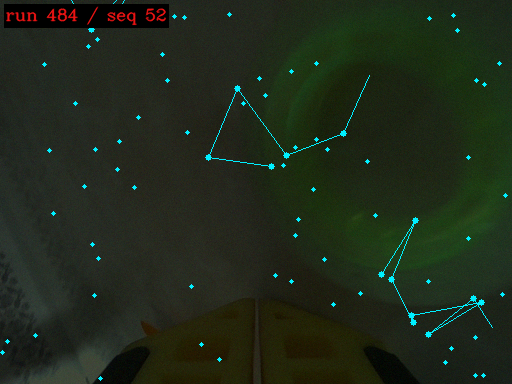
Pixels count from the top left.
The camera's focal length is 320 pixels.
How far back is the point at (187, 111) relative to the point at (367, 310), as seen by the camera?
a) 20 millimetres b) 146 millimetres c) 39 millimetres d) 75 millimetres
a
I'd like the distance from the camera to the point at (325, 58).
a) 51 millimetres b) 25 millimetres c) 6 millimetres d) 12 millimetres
a
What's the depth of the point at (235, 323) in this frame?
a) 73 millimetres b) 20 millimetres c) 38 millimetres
a
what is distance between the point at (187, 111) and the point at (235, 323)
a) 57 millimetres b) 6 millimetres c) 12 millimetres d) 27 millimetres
a
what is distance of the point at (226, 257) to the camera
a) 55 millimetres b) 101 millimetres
b
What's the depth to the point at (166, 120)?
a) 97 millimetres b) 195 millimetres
a
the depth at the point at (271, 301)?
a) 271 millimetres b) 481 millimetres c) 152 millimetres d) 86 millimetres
d
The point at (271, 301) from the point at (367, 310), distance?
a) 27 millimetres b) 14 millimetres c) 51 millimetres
a
